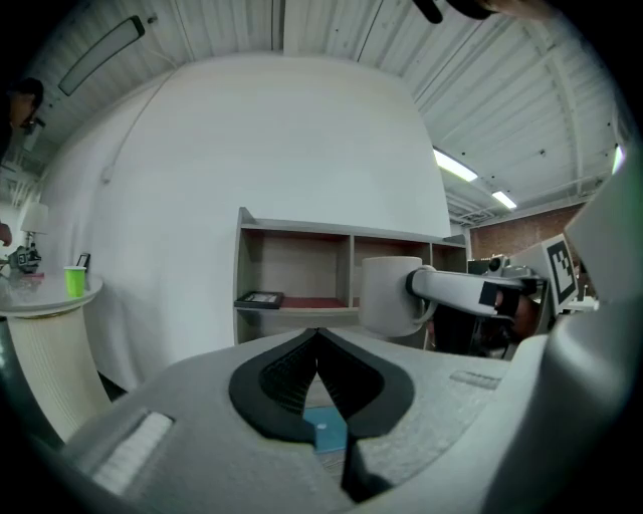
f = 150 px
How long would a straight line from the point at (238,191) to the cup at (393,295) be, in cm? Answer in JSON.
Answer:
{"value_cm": 59.5}
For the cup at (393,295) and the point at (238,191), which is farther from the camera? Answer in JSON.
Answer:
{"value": "point at (238,191)"}
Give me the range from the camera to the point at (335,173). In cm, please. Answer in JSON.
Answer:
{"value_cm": 57.1}
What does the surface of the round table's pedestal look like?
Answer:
It has narrow vertical ridges running down it.
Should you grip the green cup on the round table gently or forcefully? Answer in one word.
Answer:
Gently
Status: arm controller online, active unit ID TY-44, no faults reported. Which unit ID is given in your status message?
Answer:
Unit ID TY-44
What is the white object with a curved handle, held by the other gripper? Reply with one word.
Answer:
Mug
